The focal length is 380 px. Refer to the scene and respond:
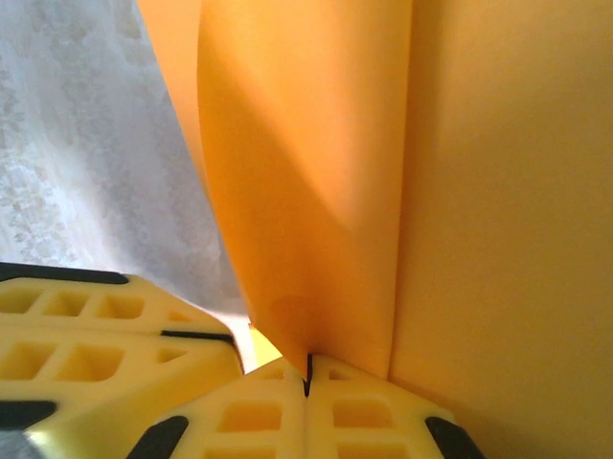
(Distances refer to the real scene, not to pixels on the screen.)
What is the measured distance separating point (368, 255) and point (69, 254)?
23.4 centimetres

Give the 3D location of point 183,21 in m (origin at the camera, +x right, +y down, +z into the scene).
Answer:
(-0.028, -0.049, 0.085)

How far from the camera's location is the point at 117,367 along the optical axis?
7.9 centimetres

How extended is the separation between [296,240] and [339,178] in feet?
0.058

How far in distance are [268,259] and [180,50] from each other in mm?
55

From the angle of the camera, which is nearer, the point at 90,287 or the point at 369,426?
the point at 369,426

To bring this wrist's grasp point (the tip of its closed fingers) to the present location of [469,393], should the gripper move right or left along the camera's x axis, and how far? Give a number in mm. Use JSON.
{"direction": "right", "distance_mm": 28}

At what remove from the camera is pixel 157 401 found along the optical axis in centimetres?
7.2

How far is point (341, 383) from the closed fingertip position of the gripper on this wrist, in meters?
0.021

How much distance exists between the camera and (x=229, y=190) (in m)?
0.076

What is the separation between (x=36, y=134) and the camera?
197 mm

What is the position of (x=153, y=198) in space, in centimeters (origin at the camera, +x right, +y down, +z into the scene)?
(-5.2, -1.2, 12.7)

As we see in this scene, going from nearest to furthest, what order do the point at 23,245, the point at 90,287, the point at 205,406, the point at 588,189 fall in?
the point at 588,189
the point at 205,406
the point at 90,287
the point at 23,245

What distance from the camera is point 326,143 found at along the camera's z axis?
6.5cm

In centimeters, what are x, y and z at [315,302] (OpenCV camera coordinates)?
(0.2, 1.5, 8.2)

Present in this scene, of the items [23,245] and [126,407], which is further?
[23,245]

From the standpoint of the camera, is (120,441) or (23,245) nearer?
(120,441)

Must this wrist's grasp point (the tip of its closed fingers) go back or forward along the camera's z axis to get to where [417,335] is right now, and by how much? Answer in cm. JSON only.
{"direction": "back", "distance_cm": 2.3}

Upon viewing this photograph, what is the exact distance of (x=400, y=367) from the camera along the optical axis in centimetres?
7.6

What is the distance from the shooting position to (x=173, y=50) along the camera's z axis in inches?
3.60

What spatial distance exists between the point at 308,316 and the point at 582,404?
5.0cm

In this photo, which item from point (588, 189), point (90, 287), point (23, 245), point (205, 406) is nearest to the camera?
point (588, 189)

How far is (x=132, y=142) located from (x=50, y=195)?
136 millimetres

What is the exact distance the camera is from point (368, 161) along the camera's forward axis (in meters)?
0.063

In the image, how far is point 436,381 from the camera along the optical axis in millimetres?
71

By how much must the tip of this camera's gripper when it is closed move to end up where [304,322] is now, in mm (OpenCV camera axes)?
(-1, -15, -8)
